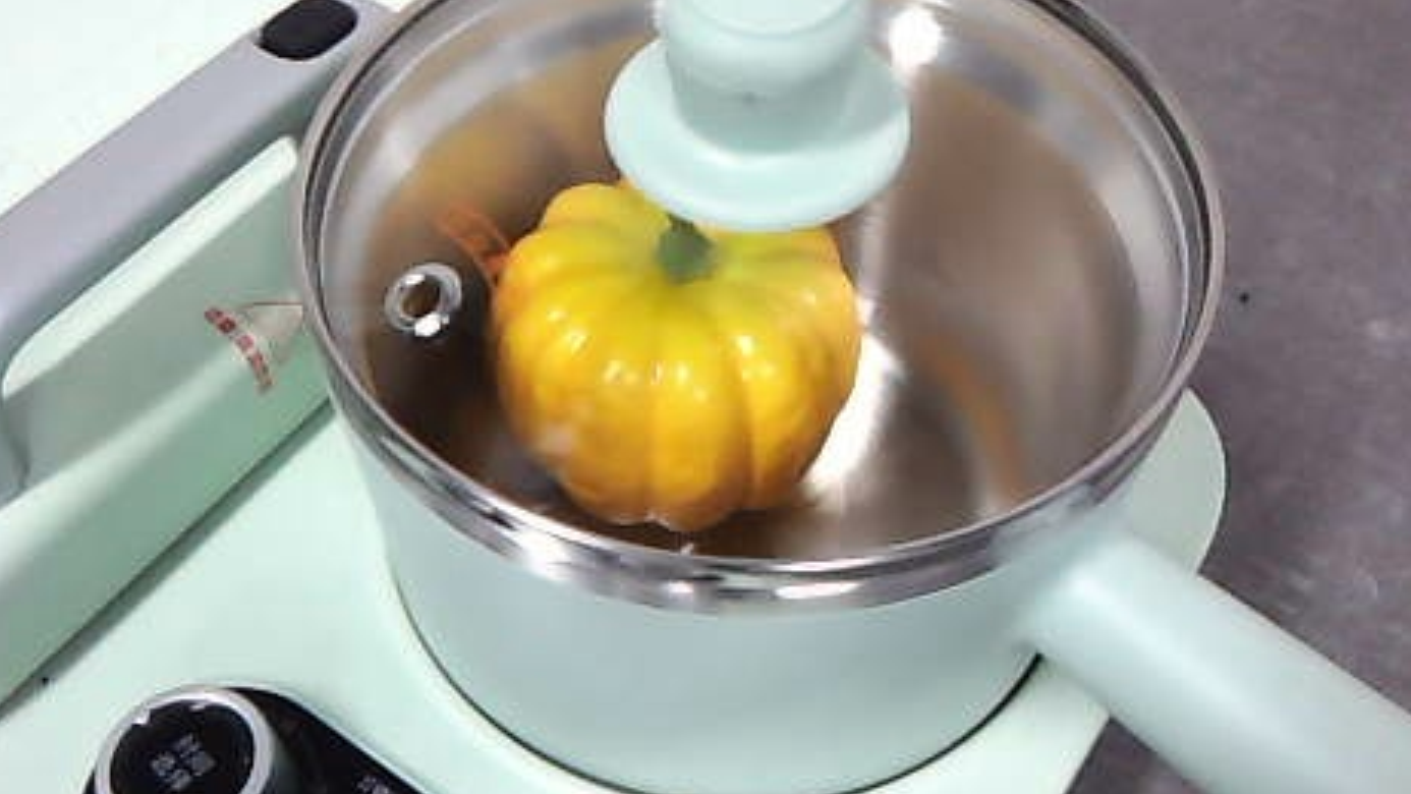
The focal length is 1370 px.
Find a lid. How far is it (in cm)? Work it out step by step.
Pixel: (758, 138)
Opposite edges: (303, 256), (1217, 256)
Apparent size = 1217 − 303 = 914 px
Physical size ≈ 15.3 cm
Distance = focal length × physical size ÷ apparent size = 1370 × 15.3 ÷ 914 = 22.9 cm
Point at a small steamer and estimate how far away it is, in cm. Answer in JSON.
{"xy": [841, 624], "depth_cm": 21.0}
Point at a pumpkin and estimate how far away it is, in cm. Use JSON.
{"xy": [673, 352], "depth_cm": 27.3}
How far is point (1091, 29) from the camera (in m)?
0.255
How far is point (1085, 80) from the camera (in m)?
0.253
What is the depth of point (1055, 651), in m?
0.234
